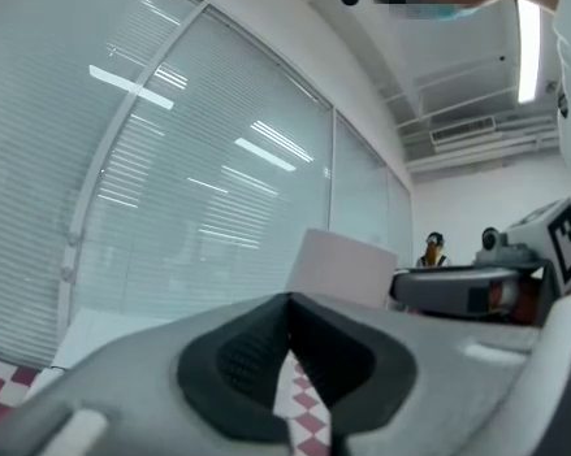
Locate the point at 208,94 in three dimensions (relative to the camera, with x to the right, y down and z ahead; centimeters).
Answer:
(-34.8, -60.2, 72.4)

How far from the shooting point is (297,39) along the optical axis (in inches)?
46.35

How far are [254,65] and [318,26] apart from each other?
1.383 m

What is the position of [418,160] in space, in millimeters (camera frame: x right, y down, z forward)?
(2336, -1115, 2941)

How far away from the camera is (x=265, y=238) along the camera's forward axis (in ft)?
3.075

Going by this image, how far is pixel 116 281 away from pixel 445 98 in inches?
160.17

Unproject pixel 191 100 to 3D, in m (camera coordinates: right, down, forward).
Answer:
(-0.398, -0.533, 0.670)

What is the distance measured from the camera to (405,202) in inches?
109.45

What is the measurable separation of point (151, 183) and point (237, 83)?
0.683m

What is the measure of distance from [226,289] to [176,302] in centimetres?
20.9

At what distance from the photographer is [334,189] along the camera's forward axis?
1.383 meters

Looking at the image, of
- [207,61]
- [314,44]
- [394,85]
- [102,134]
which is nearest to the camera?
[102,134]

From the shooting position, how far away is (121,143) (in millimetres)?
497

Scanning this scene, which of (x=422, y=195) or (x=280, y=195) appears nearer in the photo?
(x=280, y=195)

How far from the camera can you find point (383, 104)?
8.204 ft

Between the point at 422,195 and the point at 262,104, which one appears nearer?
the point at 262,104

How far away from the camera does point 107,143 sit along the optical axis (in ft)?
1.497

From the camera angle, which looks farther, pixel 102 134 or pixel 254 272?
pixel 254 272

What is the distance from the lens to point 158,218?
0.602 metres

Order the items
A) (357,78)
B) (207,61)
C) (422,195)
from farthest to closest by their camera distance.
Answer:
(422,195) > (357,78) > (207,61)

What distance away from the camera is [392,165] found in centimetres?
243.0

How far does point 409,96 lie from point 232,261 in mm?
3188

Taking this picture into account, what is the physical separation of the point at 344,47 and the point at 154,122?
2.547 meters
